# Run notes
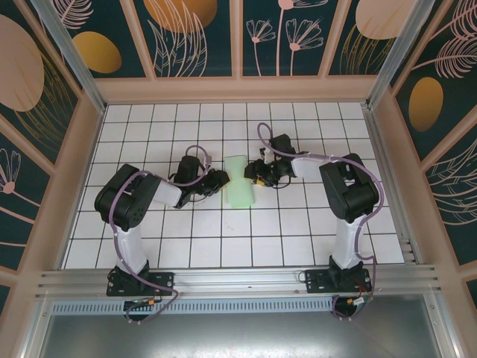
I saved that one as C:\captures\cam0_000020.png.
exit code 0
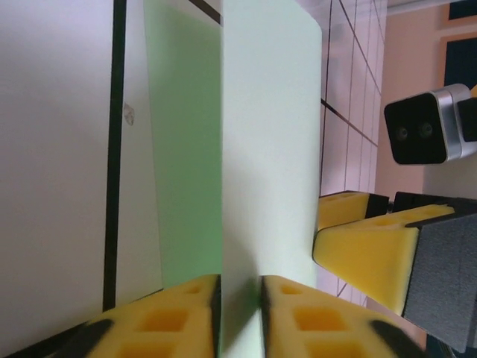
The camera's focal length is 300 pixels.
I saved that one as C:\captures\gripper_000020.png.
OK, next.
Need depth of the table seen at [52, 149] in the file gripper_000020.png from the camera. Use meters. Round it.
Looks like 0.07 metres.
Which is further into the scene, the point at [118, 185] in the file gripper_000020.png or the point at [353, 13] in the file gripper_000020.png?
The point at [353, 13] in the file gripper_000020.png is more distant.
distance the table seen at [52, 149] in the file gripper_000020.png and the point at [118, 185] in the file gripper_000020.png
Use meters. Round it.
Looks like 0.02 metres.
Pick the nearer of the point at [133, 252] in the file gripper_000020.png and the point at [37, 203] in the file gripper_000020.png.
The point at [37, 203] in the file gripper_000020.png sits closer.
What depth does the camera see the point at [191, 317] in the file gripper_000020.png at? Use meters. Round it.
Estimated at 0.07 metres.
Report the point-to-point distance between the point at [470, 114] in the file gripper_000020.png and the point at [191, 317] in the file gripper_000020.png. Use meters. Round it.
Around 0.17 metres.
